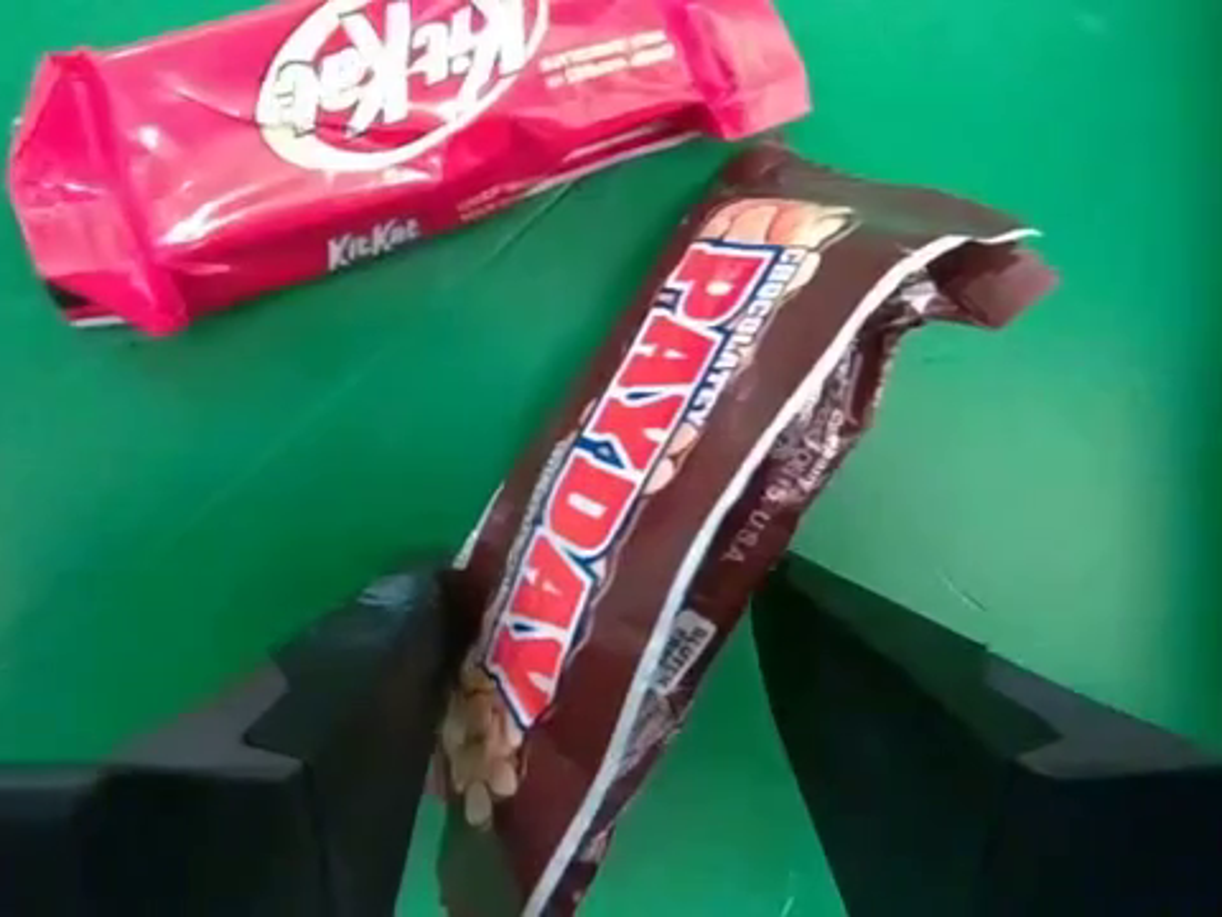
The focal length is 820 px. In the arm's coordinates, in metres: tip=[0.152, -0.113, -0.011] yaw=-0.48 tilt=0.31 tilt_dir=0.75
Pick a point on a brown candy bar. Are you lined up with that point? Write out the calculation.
Brown candy bar: pixel (711, 436)
Where the gripper would land: (621, 594)
Gap right in the image ~ 0.003 m
Gap up in the image ~ 0.022 m
Image right, in the arm's axes = (cos(yaw), sin(yaw)) = (cos(-0.48), sin(-0.48)) = (0.887, -0.462)
Image up, in the arm's axes = (-sin(yaw), cos(yaw)) = (0.462, 0.887)
Move = gap right * image right + gap up * image up = 0.003 * (0.887, -0.462) + 0.022 * (0.462, 0.887) = (0.013, 0.018) m
Goal = tip + move = (0.152, -0.113) + (0.013, 0.018) = (0.165, -0.095) m
Distance to move = sqrt(0.013**2 + 0.018**2) = 0.022 m
Lined up (within 0.02 m)? 0.022 >= 0.02, so no
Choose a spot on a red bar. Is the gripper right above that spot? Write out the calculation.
Red bar: pixel (406, 118)
Where the gripper would land: (621, 594)
Gap right in the image ~ -0.028 m
Gap up in the image ~ 0.056 m
Image right, in the arm's axes = (cos(yaw), sin(yaw)) = (cos(-0.48), sin(-0.48)) = (0.887, -0.462)
Image up, in the arm's axes = (-sin(yaw), cos(yaw)) = (0.462, 0.887)
Move = gap right * image right + gap up * image up = -0.028 * (0.887, -0.462) + 0.056 * (0.462, 0.887) = (0.001, 0.063) m
Goal = tip + move = (0.152, -0.113) + (0.001, 0.063) = (0.153, -0.050) m
Distance to move = sqrt(0.001**2 + 0.063**2) = 0.063 m
Lined up (within 0.02 m)? 0.063 >= 0.02, so no
